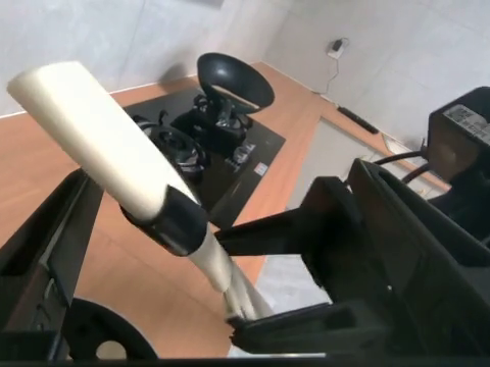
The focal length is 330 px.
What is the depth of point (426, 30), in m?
1.689
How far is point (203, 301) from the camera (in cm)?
54.3
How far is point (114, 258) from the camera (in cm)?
53.0
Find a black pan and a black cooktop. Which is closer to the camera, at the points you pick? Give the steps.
Black pan: pixel (234, 84), depth: about 116.6 cm
Black cooktop: pixel (214, 153), depth: about 93.3 cm
Depths: 93.3 < 116.6
Answer: black cooktop
